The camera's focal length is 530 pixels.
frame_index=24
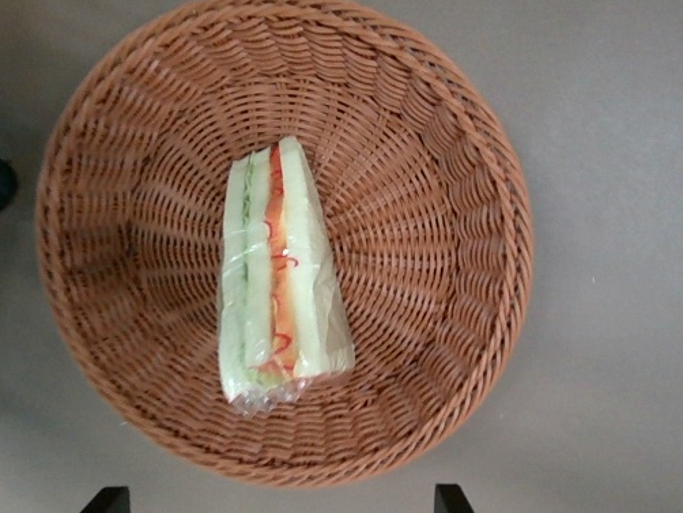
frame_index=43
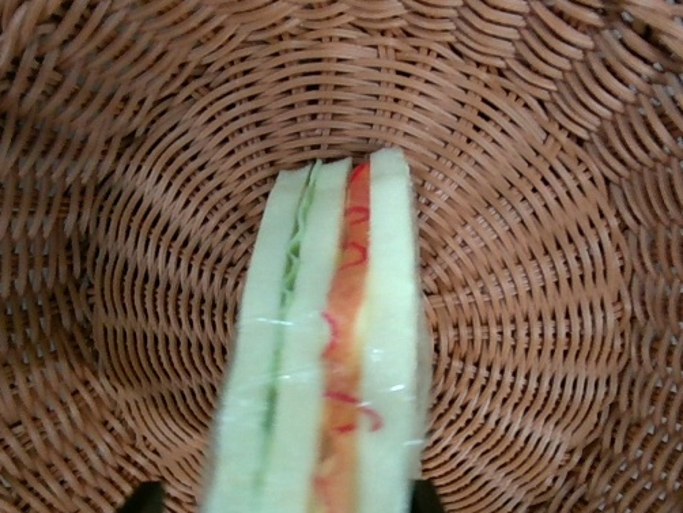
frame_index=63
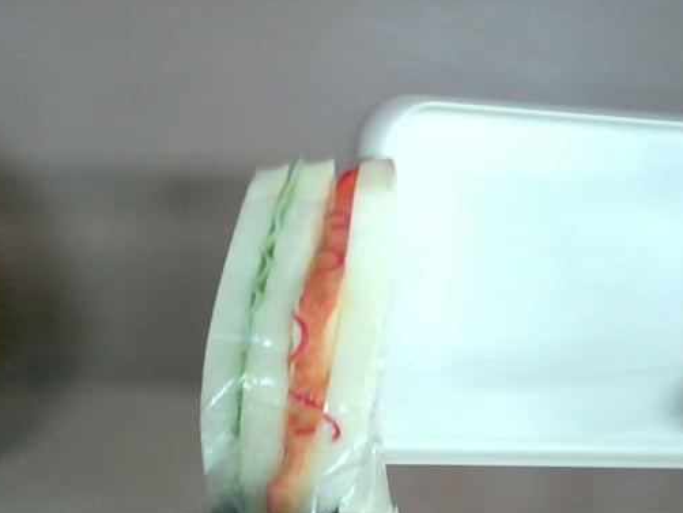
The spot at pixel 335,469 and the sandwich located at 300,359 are 1.1 inches apart.
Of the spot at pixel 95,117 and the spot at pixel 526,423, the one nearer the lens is the spot at pixel 95,117.
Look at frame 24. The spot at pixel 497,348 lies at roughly 11.7 inches from the camera.
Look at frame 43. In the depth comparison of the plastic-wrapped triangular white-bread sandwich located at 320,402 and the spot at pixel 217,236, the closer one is the plastic-wrapped triangular white-bread sandwich located at 320,402.
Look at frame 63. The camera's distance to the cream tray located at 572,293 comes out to 14.7 inches.
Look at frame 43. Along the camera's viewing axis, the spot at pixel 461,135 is 7.4 inches out.
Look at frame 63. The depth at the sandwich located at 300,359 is 5.0 inches.
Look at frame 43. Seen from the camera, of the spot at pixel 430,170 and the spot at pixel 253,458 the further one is the spot at pixel 430,170.
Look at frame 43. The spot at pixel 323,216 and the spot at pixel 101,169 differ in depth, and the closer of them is the spot at pixel 323,216.
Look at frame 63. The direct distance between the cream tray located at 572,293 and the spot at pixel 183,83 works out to 11.8 inches.
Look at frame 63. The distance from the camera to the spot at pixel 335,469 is 4.7 inches.
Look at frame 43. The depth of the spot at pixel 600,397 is 7.8 inches.
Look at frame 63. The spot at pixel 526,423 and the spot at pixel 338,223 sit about 12.8 inches from each other.
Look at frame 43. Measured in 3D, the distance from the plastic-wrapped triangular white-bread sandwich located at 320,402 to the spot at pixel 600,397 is 4.9 inches.
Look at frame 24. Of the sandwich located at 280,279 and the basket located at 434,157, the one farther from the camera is the basket.
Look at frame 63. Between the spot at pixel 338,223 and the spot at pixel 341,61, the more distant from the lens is the spot at pixel 341,61.
